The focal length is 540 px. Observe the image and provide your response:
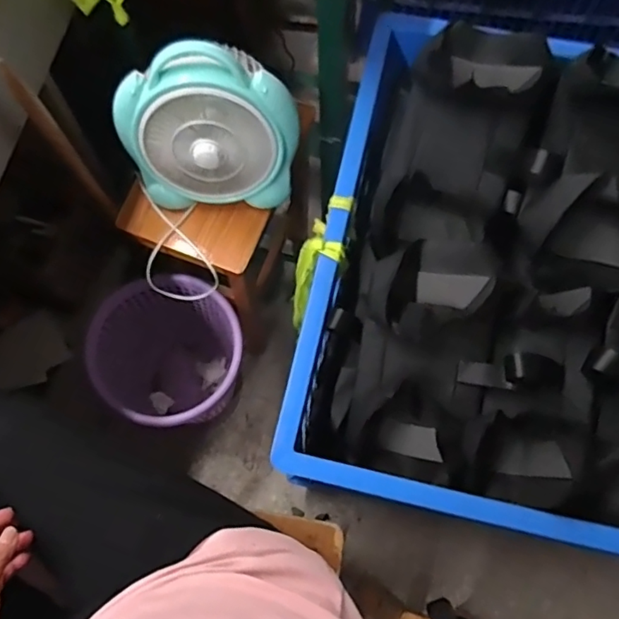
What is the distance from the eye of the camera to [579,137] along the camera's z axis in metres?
0.678

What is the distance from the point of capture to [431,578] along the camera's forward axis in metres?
1.068

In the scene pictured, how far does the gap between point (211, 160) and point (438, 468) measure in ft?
1.632

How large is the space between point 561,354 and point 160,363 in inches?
32.24

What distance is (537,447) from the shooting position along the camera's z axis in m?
0.603

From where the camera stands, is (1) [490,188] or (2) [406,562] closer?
(1) [490,188]

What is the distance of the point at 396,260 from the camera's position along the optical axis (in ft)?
2.084

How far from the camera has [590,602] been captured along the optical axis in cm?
101.0

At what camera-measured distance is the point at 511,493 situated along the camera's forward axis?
594 millimetres

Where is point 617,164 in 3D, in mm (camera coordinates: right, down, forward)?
(351, -160, 662)

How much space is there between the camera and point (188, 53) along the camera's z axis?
0.689 meters

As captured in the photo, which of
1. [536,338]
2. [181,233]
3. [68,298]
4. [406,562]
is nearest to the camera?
[536,338]

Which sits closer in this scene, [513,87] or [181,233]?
[513,87]

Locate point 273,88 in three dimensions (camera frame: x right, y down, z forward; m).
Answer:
(-0.046, -0.269, 0.710)

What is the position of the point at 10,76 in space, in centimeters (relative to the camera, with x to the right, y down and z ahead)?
(-34.1, -26.1, 63.9)

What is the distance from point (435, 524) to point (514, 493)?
0.537 metres

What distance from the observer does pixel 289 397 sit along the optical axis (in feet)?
1.982

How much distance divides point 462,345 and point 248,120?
0.428 metres

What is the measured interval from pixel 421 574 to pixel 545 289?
710 mm

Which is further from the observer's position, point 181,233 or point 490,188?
point 181,233

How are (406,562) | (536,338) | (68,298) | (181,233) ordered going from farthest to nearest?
(406,562)
(68,298)
(181,233)
(536,338)

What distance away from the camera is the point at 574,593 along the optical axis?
1.018m

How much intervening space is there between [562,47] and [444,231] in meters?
0.236
